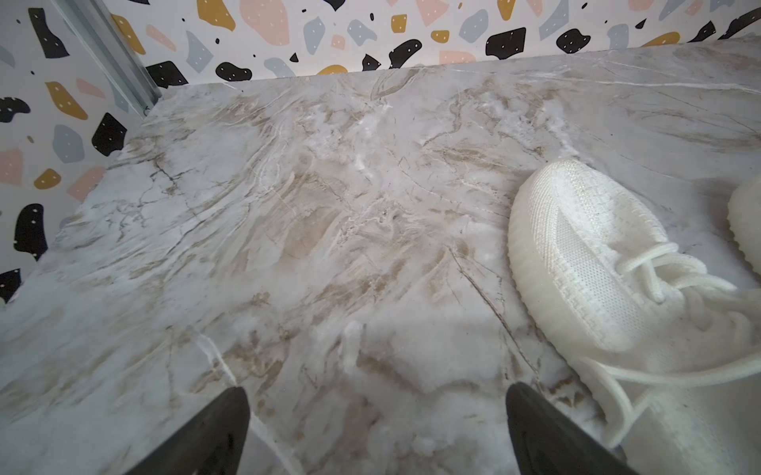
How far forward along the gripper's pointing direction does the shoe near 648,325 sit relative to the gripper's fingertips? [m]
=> 0.030 m
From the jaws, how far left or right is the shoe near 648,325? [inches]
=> 4.9 in to the right
